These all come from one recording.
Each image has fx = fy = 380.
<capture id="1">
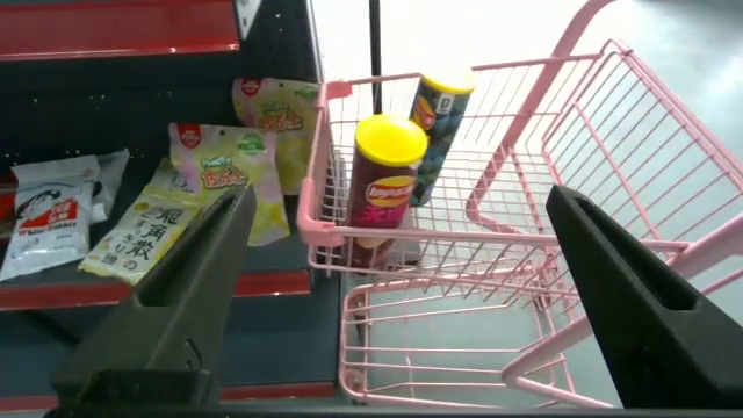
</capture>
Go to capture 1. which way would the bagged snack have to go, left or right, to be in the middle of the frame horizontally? Right
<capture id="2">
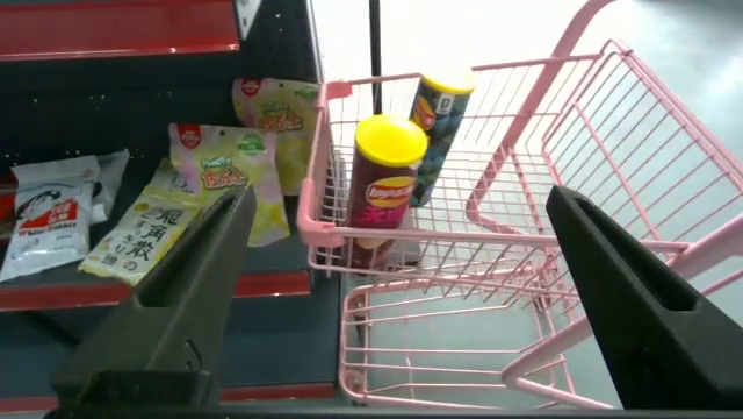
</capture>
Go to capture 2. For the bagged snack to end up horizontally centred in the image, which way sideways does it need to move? Right
